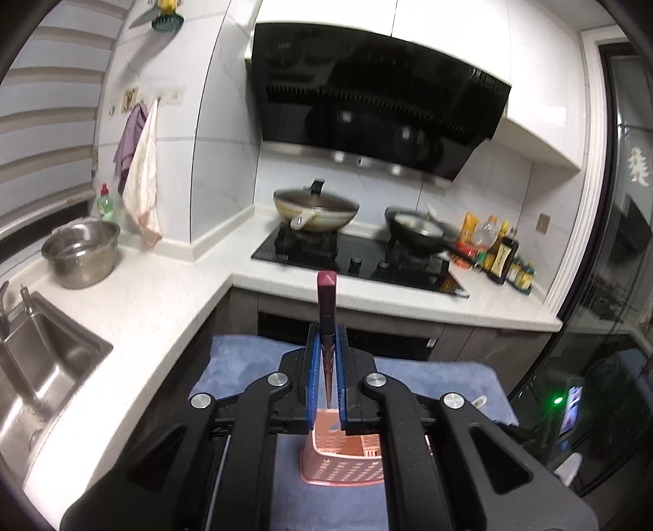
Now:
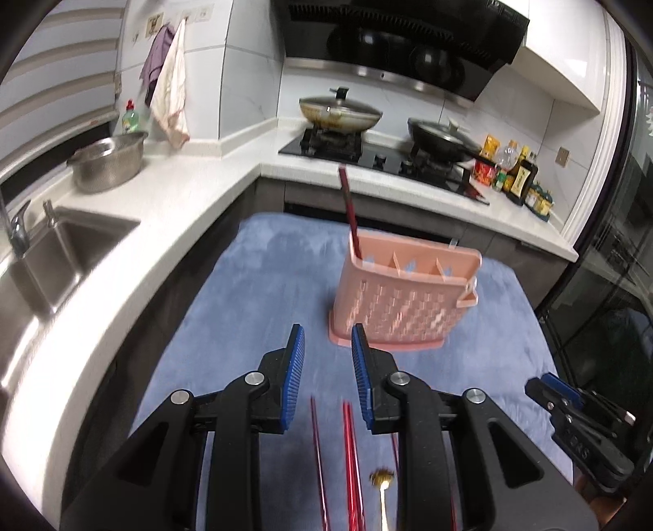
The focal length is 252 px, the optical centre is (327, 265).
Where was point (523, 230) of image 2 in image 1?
[504, 318]
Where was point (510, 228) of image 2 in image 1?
[490, 319]
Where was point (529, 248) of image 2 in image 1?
[510, 332]
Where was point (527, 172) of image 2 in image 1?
[508, 250]
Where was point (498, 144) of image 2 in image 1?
[477, 221]
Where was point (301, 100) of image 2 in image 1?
[276, 195]
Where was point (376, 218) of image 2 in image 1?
[353, 327]
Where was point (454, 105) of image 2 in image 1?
[432, 186]
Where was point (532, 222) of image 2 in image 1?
[513, 298]
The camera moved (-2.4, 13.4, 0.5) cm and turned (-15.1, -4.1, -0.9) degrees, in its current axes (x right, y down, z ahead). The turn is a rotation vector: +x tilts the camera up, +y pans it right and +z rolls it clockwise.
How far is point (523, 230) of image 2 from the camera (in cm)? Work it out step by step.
Same point in image 1: (504, 318)
Lens distortion: too large to triangulate
Depth ≈ 67.9 cm
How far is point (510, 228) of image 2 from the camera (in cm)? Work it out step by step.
Same point in image 1: (490, 319)
Lens distortion: too large to triangulate
Depth ≈ 68.4 cm
